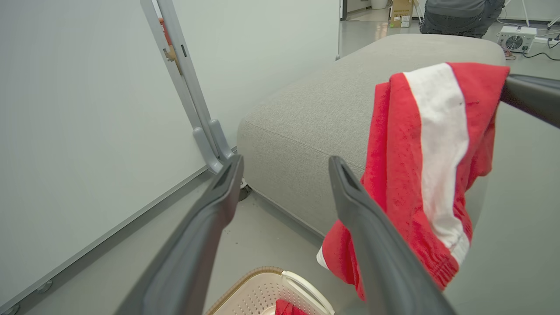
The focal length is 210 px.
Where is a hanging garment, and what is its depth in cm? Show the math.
Position in the image: (428, 166)
Opposite edges: (367, 158), (475, 178)
Size in pixels = sqrt((475 - 367)^2 + (178 - 158)^2) = 110 px
Physical size ≈ 7.7 cm
Depth = focal length * physical size / size in pixels = 210 * 7.7 / 110 = 14.7 cm
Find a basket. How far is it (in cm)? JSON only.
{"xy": [262, 293], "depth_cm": 44.9}
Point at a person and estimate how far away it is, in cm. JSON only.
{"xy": [459, 15], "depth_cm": 142.0}
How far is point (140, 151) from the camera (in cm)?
64.0
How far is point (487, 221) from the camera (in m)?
0.59
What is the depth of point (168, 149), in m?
0.71
